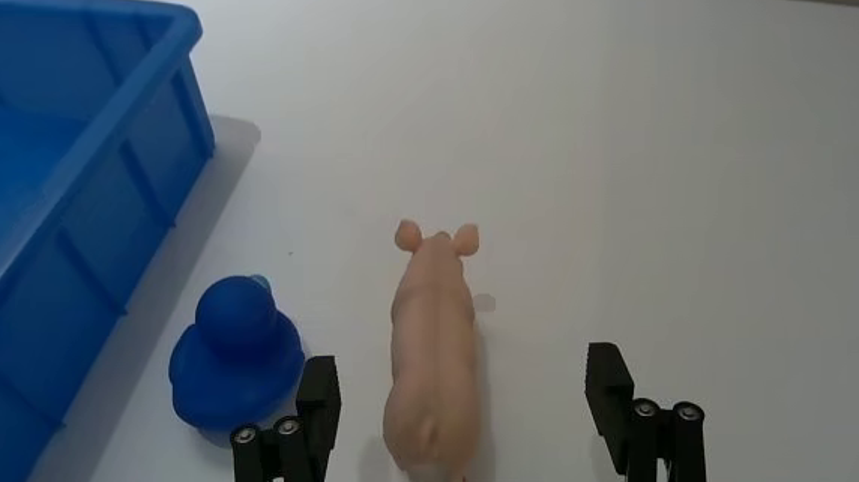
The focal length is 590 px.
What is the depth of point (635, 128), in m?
0.337
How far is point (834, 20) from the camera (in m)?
0.427
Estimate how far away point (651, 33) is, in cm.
40.2
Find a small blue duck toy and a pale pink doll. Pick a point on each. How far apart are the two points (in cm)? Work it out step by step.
Small blue duck toy: pixel (238, 350), depth ≈ 19.5 cm
Pale pink doll: pixel (437, 353), depth ≈ 18.6 cm
Gap in the image plane ≈ 6.6 cm
Depth gap = 19.5 − 18.6 = 0.9 cm
Total distance = √(gap in the image plane² + depth gap²) = √(6.6² + 0.9²) = 6.7 cm
